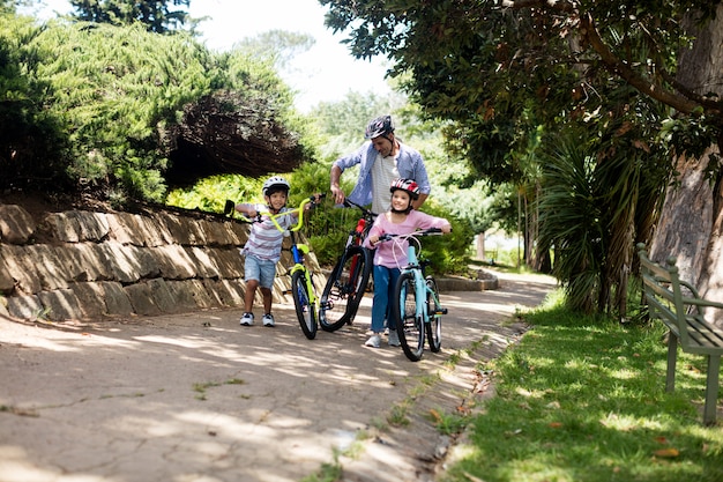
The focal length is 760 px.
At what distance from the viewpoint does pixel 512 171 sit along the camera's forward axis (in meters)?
14.6

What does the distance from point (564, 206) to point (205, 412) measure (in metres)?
7.53

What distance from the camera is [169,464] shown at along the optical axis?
3104mm

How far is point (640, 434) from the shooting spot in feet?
13.8

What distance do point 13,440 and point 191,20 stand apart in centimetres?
2226

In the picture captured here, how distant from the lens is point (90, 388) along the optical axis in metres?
4.21

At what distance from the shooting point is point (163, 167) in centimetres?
891

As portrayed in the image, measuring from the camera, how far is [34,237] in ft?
23.5

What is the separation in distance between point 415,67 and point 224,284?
5.10 m

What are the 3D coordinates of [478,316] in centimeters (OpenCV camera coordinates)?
(169, 108, 1104)

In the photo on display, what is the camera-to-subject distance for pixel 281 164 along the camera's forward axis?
443 inches

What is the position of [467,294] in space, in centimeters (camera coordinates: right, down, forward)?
(220, 111, 1595)

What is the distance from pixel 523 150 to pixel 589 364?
6290 mm

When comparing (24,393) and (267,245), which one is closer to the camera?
(24,393)

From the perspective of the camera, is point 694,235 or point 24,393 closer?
point 24,393

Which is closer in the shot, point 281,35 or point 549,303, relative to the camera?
point 549,303

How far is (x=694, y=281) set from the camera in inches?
356

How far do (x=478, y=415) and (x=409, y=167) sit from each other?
10.7 ft

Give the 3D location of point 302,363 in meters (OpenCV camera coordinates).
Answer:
(-0.44, 0.91, 5.70)

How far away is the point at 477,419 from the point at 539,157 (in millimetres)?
7419

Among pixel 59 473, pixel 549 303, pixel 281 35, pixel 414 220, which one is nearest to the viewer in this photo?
pixel 59 473

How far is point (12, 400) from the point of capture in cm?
379

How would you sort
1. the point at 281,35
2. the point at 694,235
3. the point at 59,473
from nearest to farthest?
the point at 59,473
the point at 694,235
the point at 281,35
